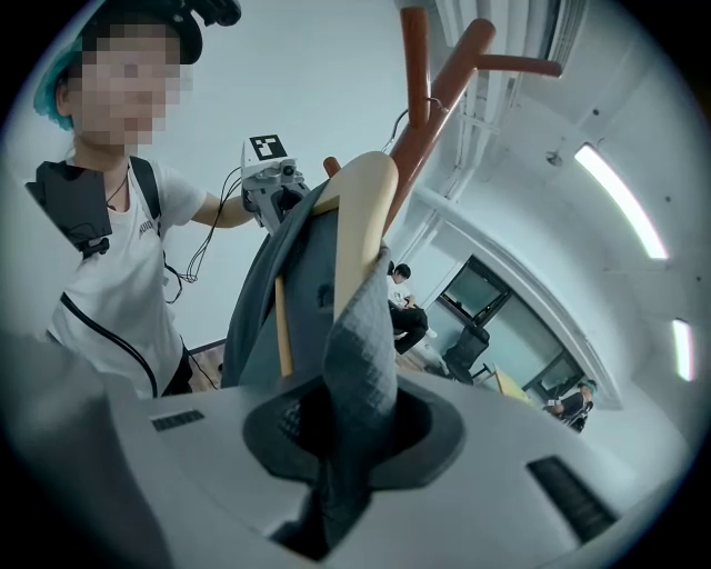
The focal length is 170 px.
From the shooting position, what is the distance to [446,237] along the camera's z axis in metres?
2.162

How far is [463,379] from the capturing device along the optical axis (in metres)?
1.974

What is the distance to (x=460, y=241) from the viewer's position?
2107 millimetres

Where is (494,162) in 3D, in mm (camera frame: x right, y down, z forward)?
(1750, -1510, 1478)

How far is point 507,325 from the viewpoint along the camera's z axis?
206.5cm

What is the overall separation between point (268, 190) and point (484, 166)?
2560 millimetres

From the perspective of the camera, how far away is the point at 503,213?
1.589 m

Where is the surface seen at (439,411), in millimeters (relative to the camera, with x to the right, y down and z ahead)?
(33, 52, 53)

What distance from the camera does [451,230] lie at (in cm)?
210.3

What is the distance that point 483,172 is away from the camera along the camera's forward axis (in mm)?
1576

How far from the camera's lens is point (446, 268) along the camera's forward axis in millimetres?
2311

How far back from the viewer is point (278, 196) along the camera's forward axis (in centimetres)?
23.7

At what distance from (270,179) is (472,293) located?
2.941 m

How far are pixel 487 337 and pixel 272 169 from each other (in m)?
2.980

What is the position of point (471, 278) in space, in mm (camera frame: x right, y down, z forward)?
(1797, -63, 2312)
